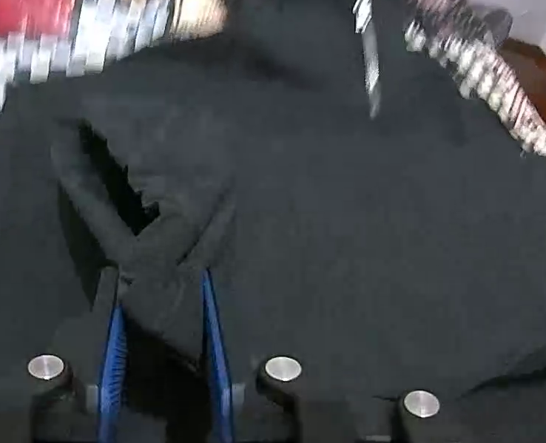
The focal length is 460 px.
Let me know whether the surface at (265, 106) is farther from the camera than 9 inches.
yes
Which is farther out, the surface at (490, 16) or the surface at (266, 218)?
The surface at (490, 16) is the more distant one.
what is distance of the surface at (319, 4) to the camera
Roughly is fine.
Around 14 inches.
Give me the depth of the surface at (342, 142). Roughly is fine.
I'd estimate 12 inches.
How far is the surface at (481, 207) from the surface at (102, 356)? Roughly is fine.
They're about 12 inches apart.
